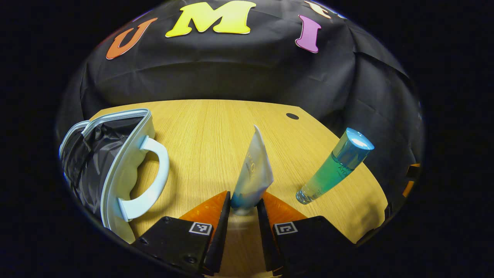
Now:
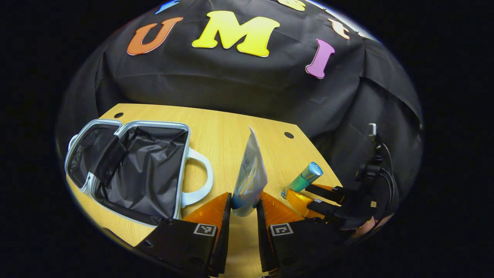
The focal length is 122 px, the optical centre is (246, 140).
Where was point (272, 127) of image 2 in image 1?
[270, 109]
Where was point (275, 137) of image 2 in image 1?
[275, 119]
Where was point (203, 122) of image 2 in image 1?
[181, 112]
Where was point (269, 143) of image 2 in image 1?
[268, 127]
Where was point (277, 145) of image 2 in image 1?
[279, 128]
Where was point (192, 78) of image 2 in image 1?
[168, 67]
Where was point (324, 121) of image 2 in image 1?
[329, 101]
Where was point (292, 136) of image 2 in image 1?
[297, 117]
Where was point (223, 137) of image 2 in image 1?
[204, 124]
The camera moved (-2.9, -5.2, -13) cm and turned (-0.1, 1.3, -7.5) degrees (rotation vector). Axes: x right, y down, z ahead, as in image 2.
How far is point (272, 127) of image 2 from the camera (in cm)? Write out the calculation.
In image 1: (270, 109)
Lens distortion: too large to triangulate
Estimated depth ≈ 60.3 cm
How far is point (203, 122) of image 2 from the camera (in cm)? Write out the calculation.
In image 1: (181, 112)
Lens distortion: too large to triangulate
Estimated depth ≈ 48.6 cm
